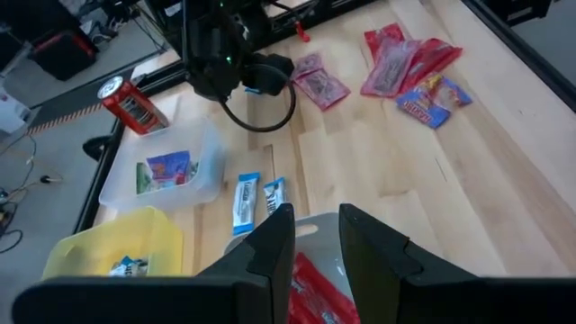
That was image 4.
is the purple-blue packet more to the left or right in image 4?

Left

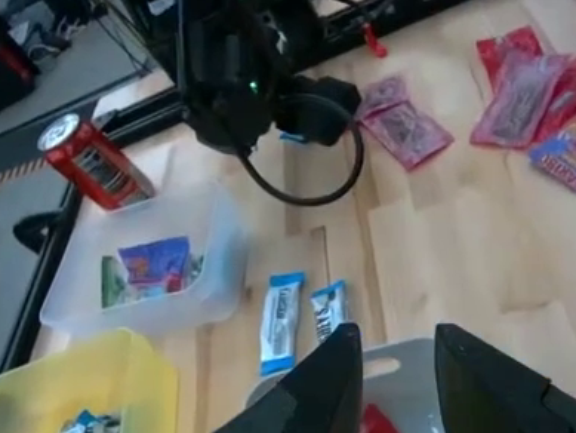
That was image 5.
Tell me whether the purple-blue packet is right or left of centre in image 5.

Left

